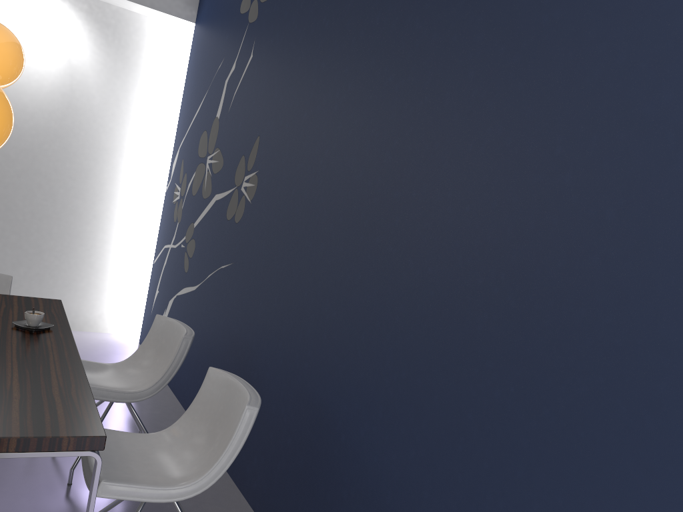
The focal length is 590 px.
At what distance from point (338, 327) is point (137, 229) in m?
4.09

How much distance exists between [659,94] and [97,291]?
561 centimetres

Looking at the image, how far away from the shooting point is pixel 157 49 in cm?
592

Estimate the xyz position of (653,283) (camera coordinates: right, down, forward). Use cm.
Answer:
(73, 6, 138)

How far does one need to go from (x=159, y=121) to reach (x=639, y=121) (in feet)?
17.5

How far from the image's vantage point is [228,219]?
4.08m

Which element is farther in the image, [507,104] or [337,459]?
[337,459]

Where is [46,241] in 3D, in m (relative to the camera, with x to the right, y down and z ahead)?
(-2.83, -0.14, 5.68)

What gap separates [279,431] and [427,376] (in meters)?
1.19

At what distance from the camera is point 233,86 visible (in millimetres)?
4419

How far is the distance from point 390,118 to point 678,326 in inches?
57.8

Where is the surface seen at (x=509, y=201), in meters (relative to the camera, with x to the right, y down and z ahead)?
(0.51, -0.17, 1.82)

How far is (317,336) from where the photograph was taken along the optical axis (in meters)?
2.75

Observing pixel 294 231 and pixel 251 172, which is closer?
pixel 294 231

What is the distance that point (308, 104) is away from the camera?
3201 mm

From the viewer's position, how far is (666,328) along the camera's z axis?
1339mm

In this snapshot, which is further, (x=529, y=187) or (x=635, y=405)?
(x=529, y=187)

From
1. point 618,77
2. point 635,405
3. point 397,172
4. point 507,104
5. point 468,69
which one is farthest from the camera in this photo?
point 397,172

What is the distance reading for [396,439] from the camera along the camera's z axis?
213 cm

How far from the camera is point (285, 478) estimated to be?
9.27 ft

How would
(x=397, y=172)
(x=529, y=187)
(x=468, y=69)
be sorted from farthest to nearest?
(x=397, y=172)
(x=468, y=69)
(x=529, y=187)

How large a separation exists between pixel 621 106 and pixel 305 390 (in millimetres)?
1840

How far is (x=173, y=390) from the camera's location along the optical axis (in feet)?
15.2
